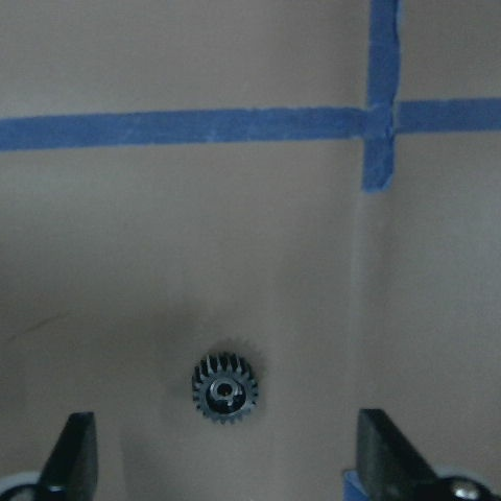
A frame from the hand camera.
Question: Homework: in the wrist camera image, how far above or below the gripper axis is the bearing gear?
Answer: up: 0.5 inches

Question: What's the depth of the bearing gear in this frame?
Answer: 6.4 inches

